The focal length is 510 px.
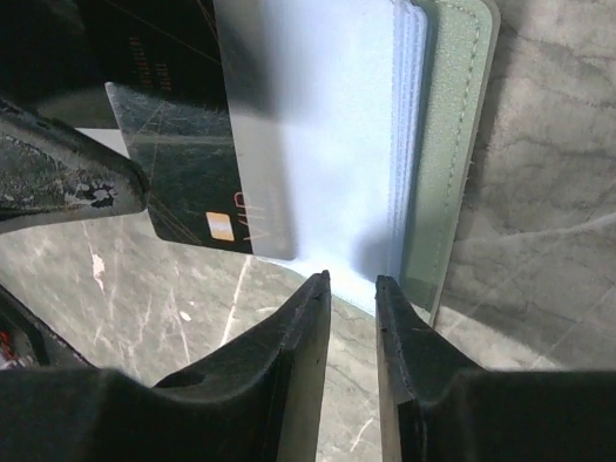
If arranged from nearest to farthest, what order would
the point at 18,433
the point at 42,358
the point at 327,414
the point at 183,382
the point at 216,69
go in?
1. the point at 18,433
2. the point at 183,382
3. the point at 216,69
4. the point at 327,414
5. the point at 42,358

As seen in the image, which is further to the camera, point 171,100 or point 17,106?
point 171,100

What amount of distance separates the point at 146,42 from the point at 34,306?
0.377 metres

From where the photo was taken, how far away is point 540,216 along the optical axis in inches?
4.50

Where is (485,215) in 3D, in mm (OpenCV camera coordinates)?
(45, -4, 124)

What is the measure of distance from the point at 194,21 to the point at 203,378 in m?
0.097

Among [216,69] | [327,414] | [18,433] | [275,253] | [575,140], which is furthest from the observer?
[327,414]

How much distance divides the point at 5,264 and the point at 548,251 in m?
0.462

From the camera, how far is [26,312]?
1.563ft

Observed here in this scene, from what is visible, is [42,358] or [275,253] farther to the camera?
[42,358]

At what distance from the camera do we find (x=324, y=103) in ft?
0.429

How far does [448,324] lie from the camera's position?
5.86 inches

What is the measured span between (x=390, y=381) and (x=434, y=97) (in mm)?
68

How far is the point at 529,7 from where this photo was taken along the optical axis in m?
0.097

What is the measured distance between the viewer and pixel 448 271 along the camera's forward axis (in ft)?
0.460

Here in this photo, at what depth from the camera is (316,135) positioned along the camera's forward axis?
138 millimetres

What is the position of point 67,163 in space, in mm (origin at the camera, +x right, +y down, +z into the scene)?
(-54, -15, 121)

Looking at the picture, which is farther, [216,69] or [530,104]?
[216,69]

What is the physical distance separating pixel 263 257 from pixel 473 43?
0.102 m

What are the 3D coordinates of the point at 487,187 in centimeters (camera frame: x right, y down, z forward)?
(4.4, -1.1, 12.1)

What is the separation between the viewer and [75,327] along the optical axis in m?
0.403

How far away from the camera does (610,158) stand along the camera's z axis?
0.098m

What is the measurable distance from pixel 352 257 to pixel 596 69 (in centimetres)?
8.5
